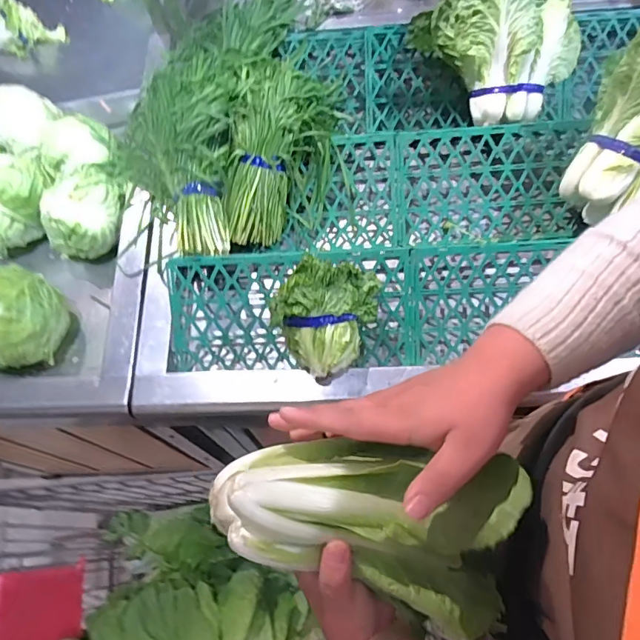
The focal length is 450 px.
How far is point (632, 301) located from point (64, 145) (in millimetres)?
915

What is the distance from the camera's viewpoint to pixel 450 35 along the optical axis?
758 millimetres

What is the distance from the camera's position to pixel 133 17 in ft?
4.15

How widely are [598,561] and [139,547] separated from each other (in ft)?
2.84

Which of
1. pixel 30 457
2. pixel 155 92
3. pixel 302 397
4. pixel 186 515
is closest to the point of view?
pixel 302 397

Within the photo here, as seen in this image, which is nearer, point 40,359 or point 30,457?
point 40,359

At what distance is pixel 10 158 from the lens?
81.4cm

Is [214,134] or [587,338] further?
[214,134]

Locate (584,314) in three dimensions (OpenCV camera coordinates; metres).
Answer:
(0.195, -0.004, 0.330)

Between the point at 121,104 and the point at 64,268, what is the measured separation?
42.3 centimetres

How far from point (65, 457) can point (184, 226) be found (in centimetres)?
79.1

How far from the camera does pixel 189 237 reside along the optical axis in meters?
0.70

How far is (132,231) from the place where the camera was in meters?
0.78

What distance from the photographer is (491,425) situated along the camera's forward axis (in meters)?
0.30

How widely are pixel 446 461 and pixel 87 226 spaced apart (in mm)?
730

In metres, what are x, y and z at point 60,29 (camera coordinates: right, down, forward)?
(-0.689, -0.771, 1.192)

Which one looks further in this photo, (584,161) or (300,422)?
(584,161)

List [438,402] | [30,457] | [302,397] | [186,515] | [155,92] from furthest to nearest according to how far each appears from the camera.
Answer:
1. [30,457]
2. [186,515]
3. [155,92]
4. [302,397]
5. [438,402]

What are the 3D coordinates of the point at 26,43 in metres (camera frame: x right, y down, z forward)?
(-0.765, -0.721, 1.171)

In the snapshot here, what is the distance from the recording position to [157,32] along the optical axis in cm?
92.9

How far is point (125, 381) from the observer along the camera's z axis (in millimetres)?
695

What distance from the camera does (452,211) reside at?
0.81m

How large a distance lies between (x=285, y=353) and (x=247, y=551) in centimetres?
42.8
